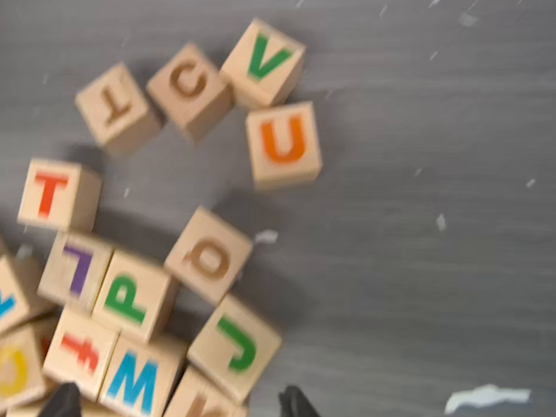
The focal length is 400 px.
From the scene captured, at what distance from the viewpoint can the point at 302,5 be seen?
214 mm

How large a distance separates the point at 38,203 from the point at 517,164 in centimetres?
22.5

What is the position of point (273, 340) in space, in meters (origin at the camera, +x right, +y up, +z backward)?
(-0.004, -0.049, -0.167)

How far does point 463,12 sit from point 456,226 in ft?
0.325

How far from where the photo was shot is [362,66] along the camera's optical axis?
0.210 m

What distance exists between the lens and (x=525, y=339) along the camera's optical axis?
0.198 meters

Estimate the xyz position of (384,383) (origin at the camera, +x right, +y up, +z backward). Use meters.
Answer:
(0.045, -0.071, -0.196)

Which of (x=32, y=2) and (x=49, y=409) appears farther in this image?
(x=32, y=2)

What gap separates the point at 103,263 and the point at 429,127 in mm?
166

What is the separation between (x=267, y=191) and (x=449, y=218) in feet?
0.272

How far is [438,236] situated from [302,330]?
0.074m

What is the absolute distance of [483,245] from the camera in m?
0.201

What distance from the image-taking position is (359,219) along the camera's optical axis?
20.2cm

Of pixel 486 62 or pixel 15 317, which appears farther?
pixel 486 62

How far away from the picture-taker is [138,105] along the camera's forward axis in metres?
0.177

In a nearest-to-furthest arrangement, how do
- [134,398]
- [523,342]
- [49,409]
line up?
[49,409] < [134,398] < [523,342]

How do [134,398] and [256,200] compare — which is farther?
[256,200]

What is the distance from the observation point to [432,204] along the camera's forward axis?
0.203m

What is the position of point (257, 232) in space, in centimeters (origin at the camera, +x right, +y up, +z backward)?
(-1.2, -1.0, -20.1)

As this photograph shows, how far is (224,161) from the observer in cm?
20.5

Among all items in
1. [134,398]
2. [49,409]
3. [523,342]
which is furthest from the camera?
[523,342]

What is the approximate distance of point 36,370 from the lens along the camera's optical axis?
16.8 centimetres

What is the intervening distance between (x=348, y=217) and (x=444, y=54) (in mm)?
89
